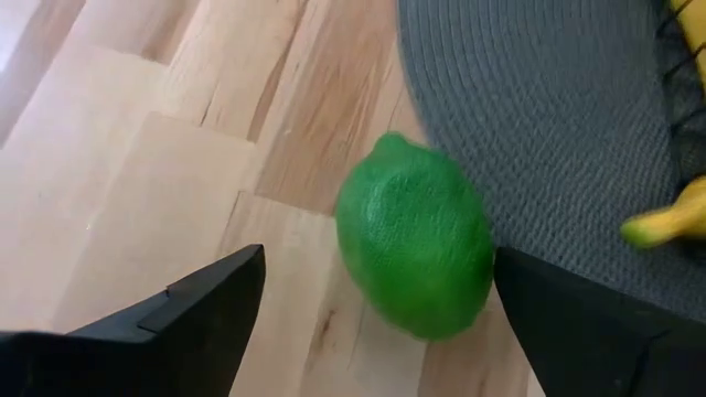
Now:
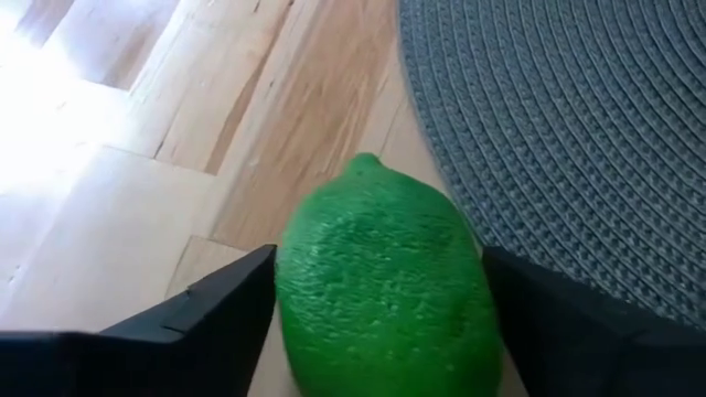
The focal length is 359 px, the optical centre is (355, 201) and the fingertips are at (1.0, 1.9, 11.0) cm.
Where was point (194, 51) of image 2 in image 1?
[226, 32]
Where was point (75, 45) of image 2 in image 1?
[110, 19]
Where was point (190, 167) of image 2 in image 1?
[233, 134]
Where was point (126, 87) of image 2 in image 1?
[166, 61]
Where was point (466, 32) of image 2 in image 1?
[450, 37]
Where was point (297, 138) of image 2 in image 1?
[322, 112]
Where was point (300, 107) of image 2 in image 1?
[323, 87]
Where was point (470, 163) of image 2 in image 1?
[454, 141]
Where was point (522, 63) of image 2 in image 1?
[491, 65]
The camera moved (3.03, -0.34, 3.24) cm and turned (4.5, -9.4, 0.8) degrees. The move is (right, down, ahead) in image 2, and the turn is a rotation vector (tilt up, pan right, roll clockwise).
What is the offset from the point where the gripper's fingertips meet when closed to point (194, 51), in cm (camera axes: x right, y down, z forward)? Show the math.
Same point in image 1: (226, 32)
Lens distortion: small
With the camera's turn undone = (226, 32) rotated by (-4.5, 9.4, -0.8) degrees = (290, 73)
Parallax in x = 290 − 194 = 96 px
Pixels from centre = 290 − 355 = -65 px
Depth = (focal length × move right − pixels from centre × move ahead) / parallax = (359 × 3.03 − (-65) × 3.24) / 96 = (1087.77 − (-210.6)) / 96 = 1298.37 / 96 = 13.5 cm
Right of the camera = (x − centre x) × depth / focal length = (194 − 355) × 13.5 / 359 = -6.1 cm
Down from the camera = (y − centre y) × depth / focal length = (51 − 201) × 13.5 / 359 = -5.6 cm
From the fingertips = (right, down, depth) − fingertips = (-6.1, -5.6, 13.5) − (1.0, 1.9, 11.0) = (-7.1, -7.5, 2.5) cm
Is that point where the fingertips would close? no
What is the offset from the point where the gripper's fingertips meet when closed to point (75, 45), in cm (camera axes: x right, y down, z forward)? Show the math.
Same point in image 1: (110, 19)
Lens distortion: small
With the camera's turn undone = (110, 19) rotated by (-4.5, 9.4, -0.8) degrees = (193, 70)
Parallax in x = 193 − 75 = 118 px
Pixels from centre = 193 − 355 = -162 px
Depth = (focal length × move right − pixels from centre × move ahead) / parallax = (359 × 3.03 − (-162) × 3.24) / 118 = (1087.77 − (-524.88)) / 118 = 1612.65 / 118 = 13.7 cm
Right of the camera ≈ -10.9 cm
Down from the camera ≈ -6.0 cm
From the fingertips = (right, down, depth) − fingertips = (-10.9, -6.0, 13.7) − (1.0, 1.9, 11.0) = (-11.9, -7.9, 2.7) cm
Is that point where the fingertips would close? no
